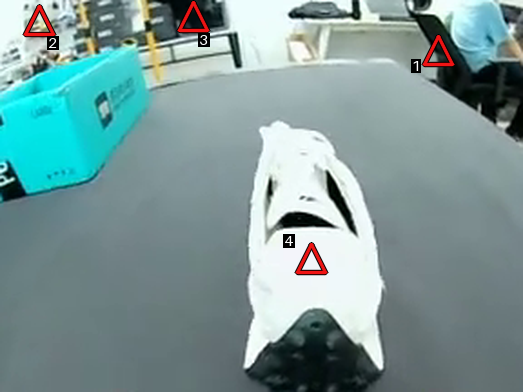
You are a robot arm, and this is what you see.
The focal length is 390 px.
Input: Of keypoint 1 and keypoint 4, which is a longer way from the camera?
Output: keypoint 1
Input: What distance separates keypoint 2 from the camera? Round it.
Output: about 295 cm
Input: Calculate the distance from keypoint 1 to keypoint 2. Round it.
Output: about 339 cm
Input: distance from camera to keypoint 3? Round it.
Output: about 264 cm
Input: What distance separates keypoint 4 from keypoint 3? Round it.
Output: about 285 cm
